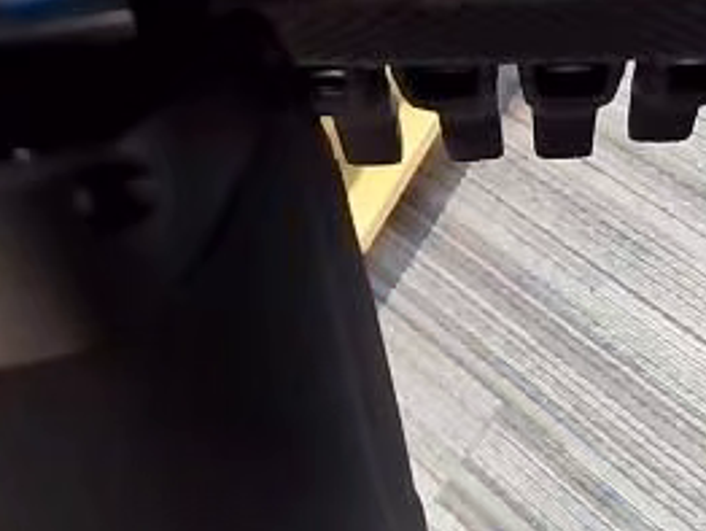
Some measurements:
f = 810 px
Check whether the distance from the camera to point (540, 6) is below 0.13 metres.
Yes
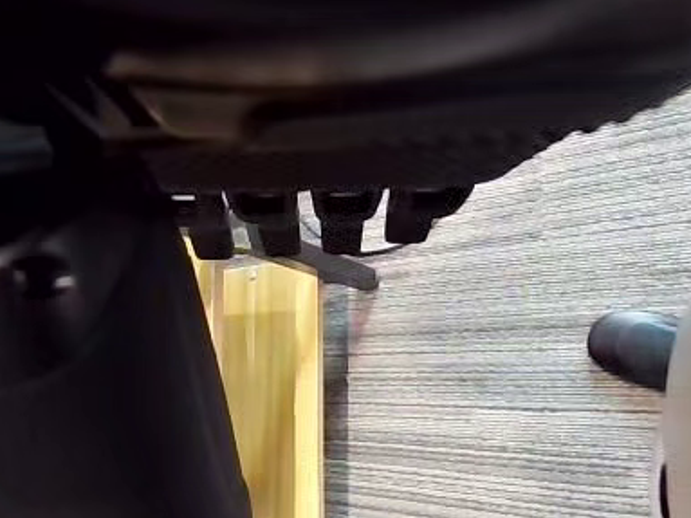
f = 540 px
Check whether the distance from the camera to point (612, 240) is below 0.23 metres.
No
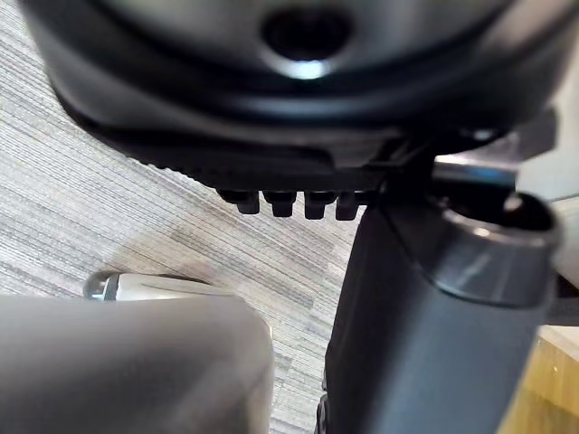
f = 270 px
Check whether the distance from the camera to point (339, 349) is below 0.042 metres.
No
